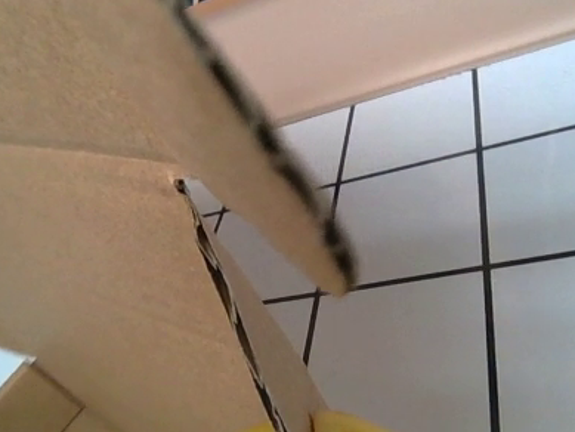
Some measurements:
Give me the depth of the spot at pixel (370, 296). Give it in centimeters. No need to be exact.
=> 33 cm
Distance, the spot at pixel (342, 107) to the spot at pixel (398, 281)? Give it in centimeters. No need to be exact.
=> 21 cm
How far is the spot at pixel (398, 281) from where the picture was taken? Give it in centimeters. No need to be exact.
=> 33 cm
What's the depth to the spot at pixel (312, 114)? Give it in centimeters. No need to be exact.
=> 51 cm
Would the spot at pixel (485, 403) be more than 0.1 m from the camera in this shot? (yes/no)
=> yes
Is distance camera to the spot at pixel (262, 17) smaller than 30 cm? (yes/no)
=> no
